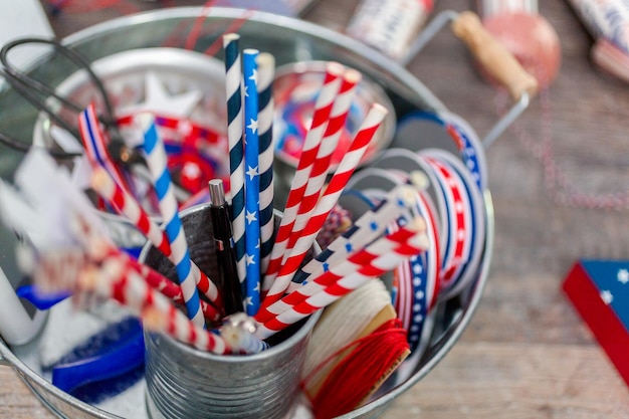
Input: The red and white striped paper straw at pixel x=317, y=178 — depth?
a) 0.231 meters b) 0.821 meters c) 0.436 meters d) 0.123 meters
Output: c) 0.436 meters
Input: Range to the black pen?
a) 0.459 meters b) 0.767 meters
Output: a) 0.459 meters
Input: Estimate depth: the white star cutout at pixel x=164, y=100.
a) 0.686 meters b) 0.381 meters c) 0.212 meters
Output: a) 0.686 meters
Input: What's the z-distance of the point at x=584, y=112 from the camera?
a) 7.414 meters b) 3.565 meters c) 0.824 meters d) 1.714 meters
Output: c) 0.824 meters
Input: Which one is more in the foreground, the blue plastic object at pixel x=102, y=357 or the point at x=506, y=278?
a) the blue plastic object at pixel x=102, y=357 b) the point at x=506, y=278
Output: a) the blue plastic object at pixel x=102, y=357
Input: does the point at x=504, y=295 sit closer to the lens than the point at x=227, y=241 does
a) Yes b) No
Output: b) No
